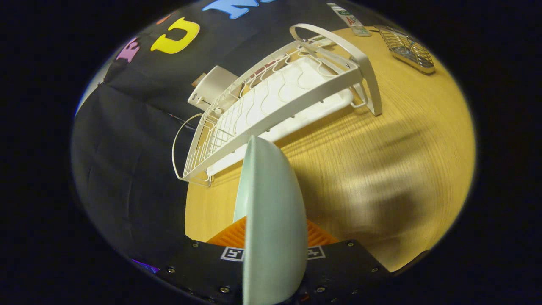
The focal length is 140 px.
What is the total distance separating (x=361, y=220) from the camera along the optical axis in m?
0.106

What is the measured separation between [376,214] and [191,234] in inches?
20.89

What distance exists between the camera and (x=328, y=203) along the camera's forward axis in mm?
142

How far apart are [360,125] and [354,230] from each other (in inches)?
5.56

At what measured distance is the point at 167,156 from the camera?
0.736 meters

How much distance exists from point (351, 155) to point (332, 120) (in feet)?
0.231

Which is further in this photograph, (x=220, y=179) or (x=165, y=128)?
(x=165, y=128)

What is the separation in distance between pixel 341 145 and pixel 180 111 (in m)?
1.025

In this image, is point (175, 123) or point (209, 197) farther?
point (175, 123)

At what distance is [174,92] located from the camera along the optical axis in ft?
2.016

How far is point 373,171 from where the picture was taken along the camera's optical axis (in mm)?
119

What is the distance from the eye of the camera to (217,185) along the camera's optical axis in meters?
0.312

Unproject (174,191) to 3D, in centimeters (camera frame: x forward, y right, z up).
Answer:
(70.6, -65.4, -24.8)

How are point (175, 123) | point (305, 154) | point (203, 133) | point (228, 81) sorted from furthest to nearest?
point (175, 123) → point (203, 133) → point (228, 81) → point (305, 154)

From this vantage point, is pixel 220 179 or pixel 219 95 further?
pixel 219 95

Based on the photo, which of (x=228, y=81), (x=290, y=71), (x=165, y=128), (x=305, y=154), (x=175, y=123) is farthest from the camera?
(x=175, y=123)

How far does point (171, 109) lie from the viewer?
0.720 metres

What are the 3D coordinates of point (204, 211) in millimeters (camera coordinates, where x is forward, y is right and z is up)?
(317, -190, -167)

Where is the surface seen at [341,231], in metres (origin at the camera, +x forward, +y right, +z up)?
(0.115, 0.071, -0.089)

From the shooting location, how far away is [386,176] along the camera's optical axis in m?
0.107

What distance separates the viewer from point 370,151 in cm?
12.9

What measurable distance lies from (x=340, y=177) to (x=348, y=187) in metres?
0.016

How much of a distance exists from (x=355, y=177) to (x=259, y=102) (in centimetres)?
28.7
